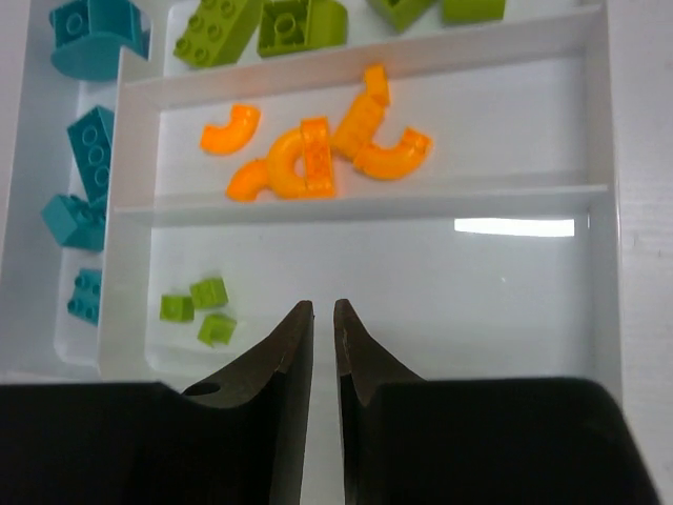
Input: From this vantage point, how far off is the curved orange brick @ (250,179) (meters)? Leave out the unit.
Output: 0.25
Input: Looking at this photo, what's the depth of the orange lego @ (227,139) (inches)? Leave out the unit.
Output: 10
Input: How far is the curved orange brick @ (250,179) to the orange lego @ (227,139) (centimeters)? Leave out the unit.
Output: 3
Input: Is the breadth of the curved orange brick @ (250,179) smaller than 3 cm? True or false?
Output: True
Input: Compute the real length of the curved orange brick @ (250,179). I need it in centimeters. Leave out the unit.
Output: 3
